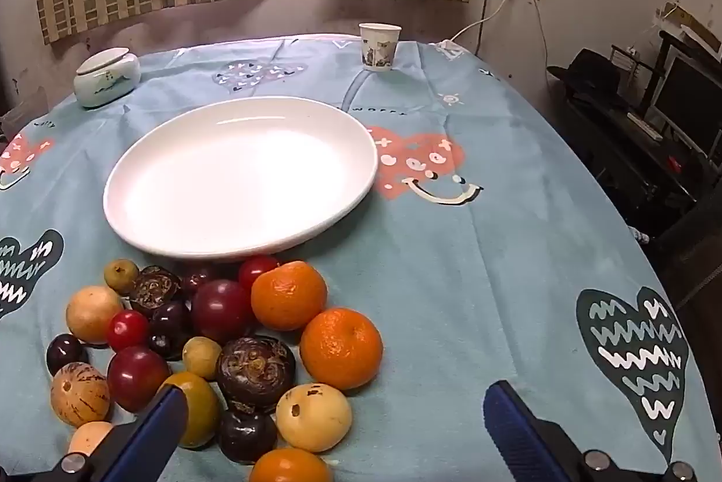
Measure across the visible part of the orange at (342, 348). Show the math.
Real size ≈ 4.5 cm
Opposite edges: (302, 335), (380, 361)
Size in pixels = √((380 − 302)² + (361 − 335)²) = 82 px
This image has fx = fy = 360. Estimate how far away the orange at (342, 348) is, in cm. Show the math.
Depth = focal length × real size ÷ size in pixels = 360 × 4.5 ÷ 82 = 19.8 cm
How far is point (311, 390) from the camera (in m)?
0.171
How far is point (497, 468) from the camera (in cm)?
16.9
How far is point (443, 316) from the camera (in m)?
0.237
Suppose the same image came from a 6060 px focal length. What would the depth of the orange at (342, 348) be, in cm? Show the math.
Depth = focal length × real size ÷ size in pixels = 6060 × 4.5 ÷ 82 = 332.6 cm
